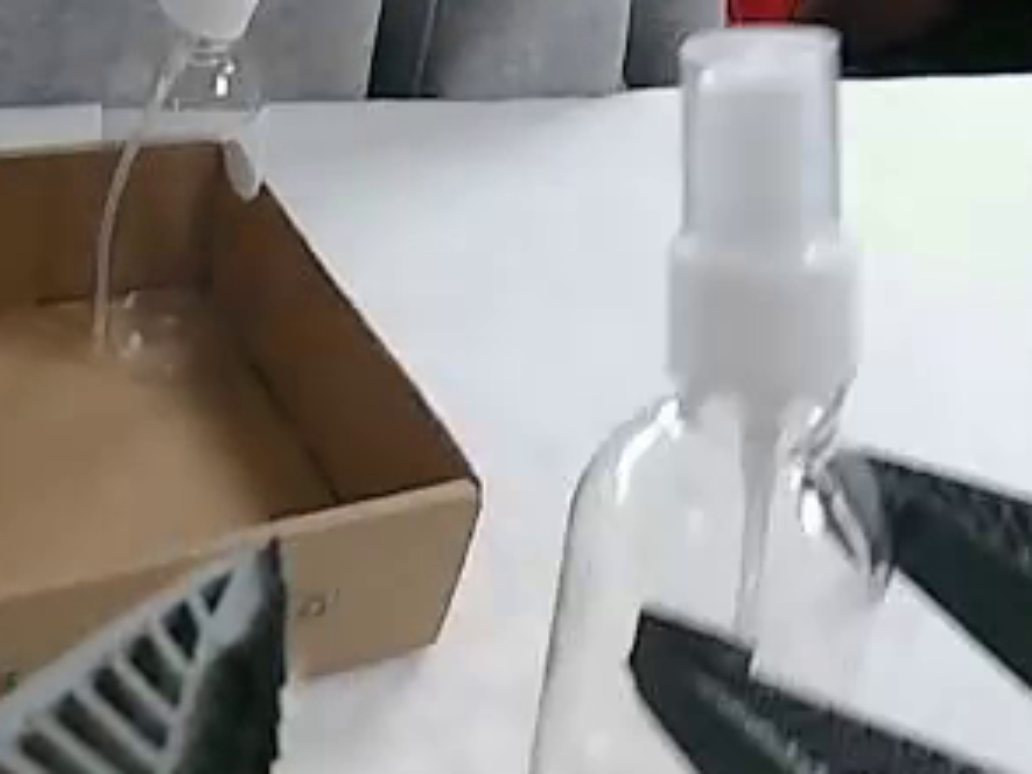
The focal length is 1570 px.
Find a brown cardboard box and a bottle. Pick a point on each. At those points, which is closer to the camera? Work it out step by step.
Brown cardboard box: pixel (78, 481), depth ~ 40.3 cm
Bottle: pixel (708, 516), depth ~ 19.2 cm
Comparison: 19.2 < 40.3
Closer to the camera: bottle
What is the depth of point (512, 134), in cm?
59.8
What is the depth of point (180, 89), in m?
0.41
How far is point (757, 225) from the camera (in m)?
0.18
